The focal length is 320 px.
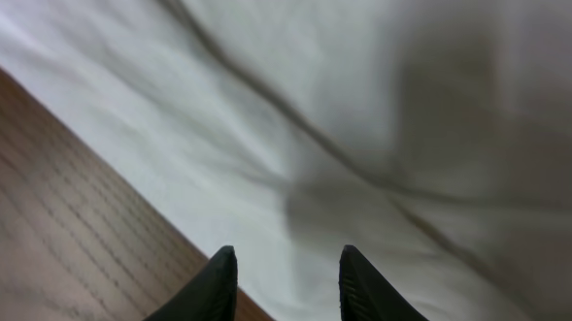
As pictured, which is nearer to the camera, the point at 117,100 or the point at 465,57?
the point at 117,100

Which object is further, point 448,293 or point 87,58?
point 448,293

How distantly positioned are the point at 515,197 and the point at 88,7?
26.2 centimetres

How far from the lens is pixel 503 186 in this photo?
0.623 feet

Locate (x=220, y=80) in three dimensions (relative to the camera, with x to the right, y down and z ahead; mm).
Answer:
(-34, -43, 166)

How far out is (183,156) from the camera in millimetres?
166

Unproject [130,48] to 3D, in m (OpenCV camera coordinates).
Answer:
(-0.079, -0.058, 0.160)

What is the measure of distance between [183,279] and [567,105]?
0.827 ft

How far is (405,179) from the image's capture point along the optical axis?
182 millimetres

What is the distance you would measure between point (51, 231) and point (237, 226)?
94 millimetres

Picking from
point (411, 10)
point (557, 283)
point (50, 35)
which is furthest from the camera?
point (557, 283)

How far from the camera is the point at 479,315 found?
192 mm

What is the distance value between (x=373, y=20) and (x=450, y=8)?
0.157 ft

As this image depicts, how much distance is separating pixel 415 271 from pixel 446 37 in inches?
5.45

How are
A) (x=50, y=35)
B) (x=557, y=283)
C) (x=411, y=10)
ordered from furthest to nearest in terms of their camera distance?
(x=557, y=283) → (x=411, y=10) → (x=50, y=35)

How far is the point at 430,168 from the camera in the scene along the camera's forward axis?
184 millimetres

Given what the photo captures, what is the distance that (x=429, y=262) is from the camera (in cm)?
18.7

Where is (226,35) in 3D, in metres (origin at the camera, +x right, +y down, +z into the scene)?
(-0.031, -0.066, 0.165)

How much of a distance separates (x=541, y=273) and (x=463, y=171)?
0.086m

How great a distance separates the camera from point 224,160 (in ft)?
0.554

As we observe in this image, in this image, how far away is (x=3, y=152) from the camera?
15.6 cm

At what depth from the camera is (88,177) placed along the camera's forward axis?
0.162 m

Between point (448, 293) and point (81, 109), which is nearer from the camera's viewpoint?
point (81, 109)
